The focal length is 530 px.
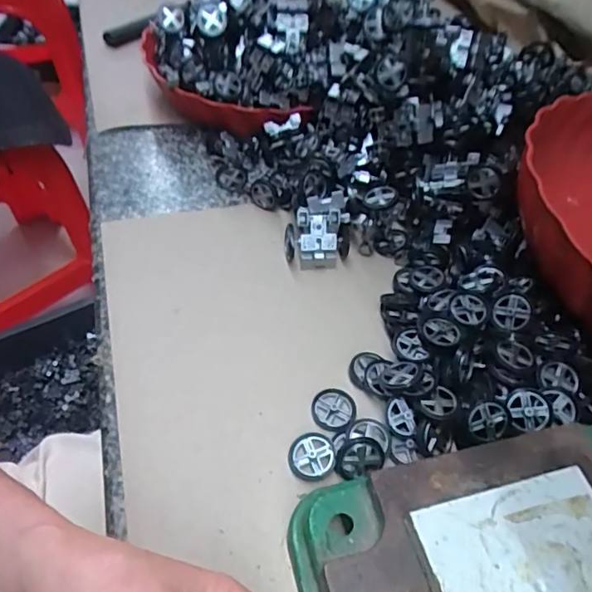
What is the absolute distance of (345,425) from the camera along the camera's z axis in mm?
325

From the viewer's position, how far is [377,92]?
43.6 centimetres

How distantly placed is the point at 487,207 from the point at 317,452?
0.241 meters

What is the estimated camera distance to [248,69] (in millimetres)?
470

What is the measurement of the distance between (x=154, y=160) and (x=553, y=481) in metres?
0.405

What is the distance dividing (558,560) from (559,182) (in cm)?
27.4

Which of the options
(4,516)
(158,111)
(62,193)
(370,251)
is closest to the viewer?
(4,516)

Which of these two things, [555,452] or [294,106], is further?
[294,106]

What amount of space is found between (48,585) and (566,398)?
28.8 centimetres

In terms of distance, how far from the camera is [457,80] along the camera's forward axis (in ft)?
1.397

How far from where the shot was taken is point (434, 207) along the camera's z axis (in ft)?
1.367

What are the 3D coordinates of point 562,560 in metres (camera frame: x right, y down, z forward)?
(0.119, 0.118, 0.236)

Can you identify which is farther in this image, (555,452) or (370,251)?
(370,251)

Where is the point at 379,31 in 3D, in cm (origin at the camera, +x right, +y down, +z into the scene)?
(7.0, -22.1, 44.4)

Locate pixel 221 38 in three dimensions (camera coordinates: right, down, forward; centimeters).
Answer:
(-6.9, -23.8, 48.9)

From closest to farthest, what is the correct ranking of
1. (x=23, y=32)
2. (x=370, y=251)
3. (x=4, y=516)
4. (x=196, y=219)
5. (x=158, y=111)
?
(x=4, y=516), (x=370, y=251), (x=196, y=219), (x=158, y=111), (x=23, y=32)

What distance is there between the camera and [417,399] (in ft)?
1.037

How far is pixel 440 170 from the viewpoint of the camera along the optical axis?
399 mm

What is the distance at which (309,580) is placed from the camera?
0.257 m

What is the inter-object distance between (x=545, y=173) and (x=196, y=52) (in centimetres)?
33.2

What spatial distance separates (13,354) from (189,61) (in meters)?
0.866

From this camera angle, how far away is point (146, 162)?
0.484 metres

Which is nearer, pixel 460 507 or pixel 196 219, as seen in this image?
pixel 460 507
